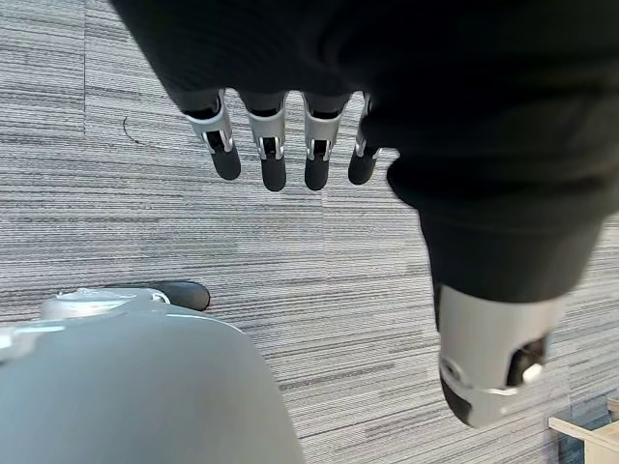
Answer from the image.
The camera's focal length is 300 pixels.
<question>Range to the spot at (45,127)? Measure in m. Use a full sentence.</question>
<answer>From the lens, the spot at (45,127) is about 0.493 m away.</answer>
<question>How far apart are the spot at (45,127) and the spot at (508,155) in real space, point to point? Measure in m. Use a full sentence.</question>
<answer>Between the spot at (45,127) and the spot at (508,155), the distance is 0.672 m.</answer>
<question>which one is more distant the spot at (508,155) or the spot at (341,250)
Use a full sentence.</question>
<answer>Depth comparison of the spot at (508,155) and the spot at (341,250): the farther is the spot at (341,250).</answer>
